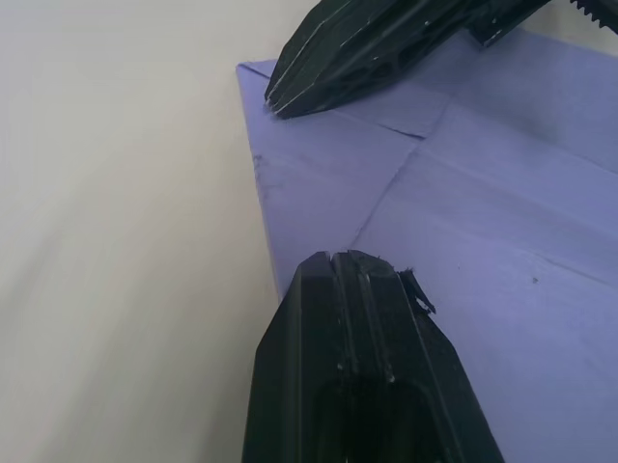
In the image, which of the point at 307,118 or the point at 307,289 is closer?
the point at 307,289

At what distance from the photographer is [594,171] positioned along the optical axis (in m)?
0.113

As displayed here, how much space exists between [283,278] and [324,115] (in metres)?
0.056

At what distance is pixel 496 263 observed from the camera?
0.329 feet

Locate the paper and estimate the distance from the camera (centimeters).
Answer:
[482, 203], 10.9 centimeters

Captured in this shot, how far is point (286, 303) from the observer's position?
0.240ft

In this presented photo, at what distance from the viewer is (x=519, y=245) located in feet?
0.336

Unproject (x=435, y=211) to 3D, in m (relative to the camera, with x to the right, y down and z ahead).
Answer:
(0.036, -0.005, 0.108)

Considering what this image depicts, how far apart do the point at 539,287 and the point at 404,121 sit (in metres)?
0.063

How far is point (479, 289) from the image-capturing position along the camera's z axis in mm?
97

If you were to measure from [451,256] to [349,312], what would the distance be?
1.92 inches

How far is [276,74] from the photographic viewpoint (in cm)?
12.0

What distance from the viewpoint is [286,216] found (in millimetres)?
106

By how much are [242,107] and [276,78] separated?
0.063 feet

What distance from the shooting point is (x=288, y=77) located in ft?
0.387

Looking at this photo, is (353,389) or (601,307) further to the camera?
(601,307)

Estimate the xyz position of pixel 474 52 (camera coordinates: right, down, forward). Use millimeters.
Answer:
(59, -64, 135)
